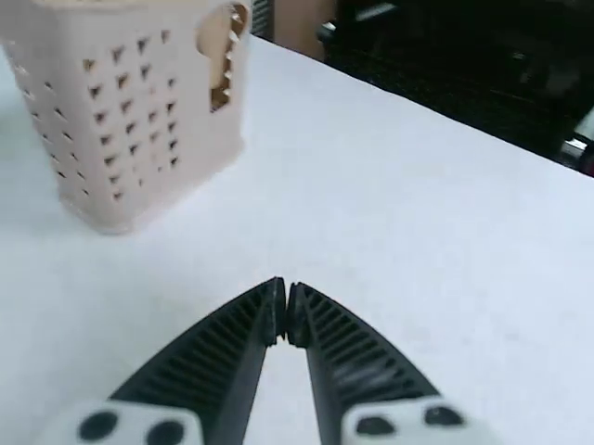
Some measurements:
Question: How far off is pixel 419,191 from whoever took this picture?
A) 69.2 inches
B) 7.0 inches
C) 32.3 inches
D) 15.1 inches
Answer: D)

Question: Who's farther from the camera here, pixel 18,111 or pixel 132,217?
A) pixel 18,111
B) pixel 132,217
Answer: A)

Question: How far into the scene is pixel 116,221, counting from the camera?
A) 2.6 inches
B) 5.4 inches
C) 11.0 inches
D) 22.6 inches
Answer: C)

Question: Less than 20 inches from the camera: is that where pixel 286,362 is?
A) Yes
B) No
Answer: A)

